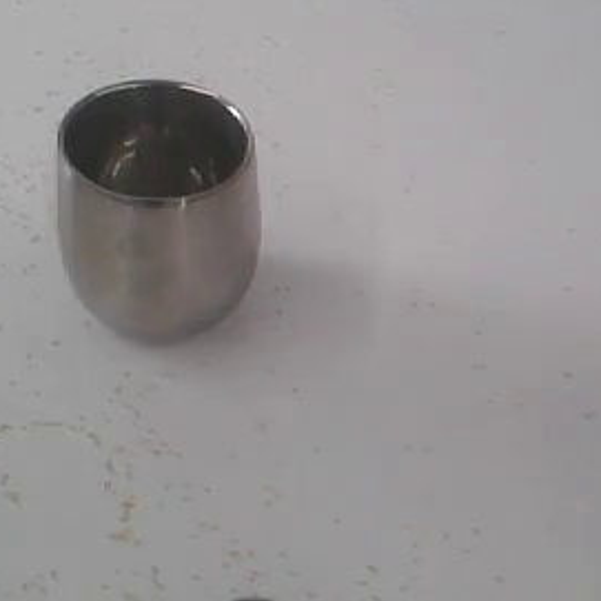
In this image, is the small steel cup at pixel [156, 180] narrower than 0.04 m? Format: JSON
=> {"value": false}
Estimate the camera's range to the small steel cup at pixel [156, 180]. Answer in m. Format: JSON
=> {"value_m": 0.408}
